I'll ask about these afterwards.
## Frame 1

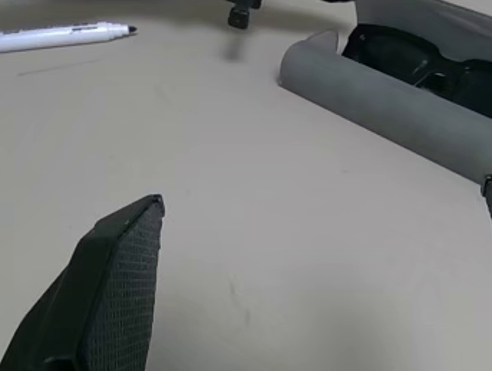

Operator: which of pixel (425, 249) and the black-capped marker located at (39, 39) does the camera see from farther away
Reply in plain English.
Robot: The black-capped marker located at (39, 39) is deeper.
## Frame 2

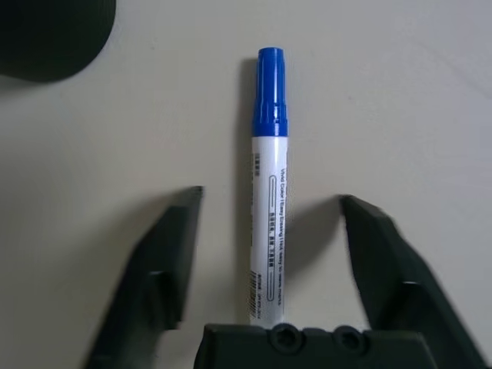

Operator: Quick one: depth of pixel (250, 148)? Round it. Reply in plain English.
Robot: It's 6 inches away.
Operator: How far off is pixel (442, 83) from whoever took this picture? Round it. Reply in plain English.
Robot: It's 5 inches away.
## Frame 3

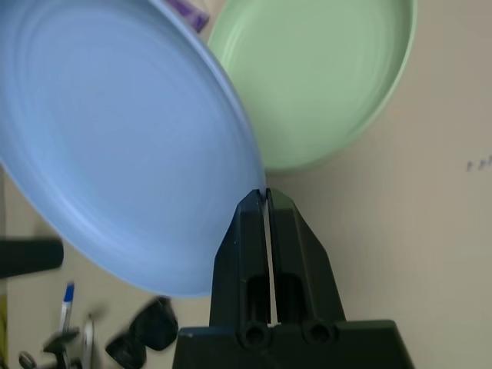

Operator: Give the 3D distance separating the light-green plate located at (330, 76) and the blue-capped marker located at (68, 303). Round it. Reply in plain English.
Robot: I get 19 inches.
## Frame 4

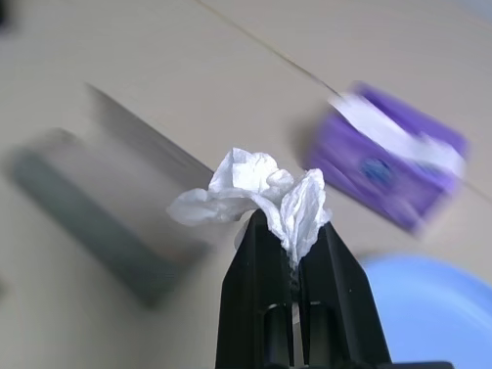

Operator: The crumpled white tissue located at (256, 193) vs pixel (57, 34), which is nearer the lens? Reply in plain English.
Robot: The crumpled white tissue located at (256, 193) is closer to the camera.
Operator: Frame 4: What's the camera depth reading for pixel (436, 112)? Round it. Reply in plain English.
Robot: About 18 inches.
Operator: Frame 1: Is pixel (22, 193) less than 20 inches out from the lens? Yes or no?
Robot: Yes
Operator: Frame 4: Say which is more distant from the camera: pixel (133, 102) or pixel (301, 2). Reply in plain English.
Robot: My answer is pixel (301, 2).
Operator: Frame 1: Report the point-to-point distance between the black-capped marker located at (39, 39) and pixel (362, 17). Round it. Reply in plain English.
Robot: Estimated: 8 inches.
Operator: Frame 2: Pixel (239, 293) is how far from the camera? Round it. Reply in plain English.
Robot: Close to 6 inches.
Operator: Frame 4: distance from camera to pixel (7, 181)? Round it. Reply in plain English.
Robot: About 11 inches from the camera.
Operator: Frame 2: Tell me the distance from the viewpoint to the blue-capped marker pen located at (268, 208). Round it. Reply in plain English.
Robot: That's 5 inches.
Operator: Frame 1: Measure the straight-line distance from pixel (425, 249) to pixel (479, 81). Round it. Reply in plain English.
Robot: Approximately 4 inches.
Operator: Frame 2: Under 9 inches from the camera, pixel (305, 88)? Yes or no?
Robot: Yes
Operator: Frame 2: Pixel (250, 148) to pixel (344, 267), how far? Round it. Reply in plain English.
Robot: Somewhere around 3 inches.
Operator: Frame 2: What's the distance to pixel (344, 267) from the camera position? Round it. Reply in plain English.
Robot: It's about 6 inches away.
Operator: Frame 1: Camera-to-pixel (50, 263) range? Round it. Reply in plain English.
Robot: The camera is 10 inches from pixel (50, 263).
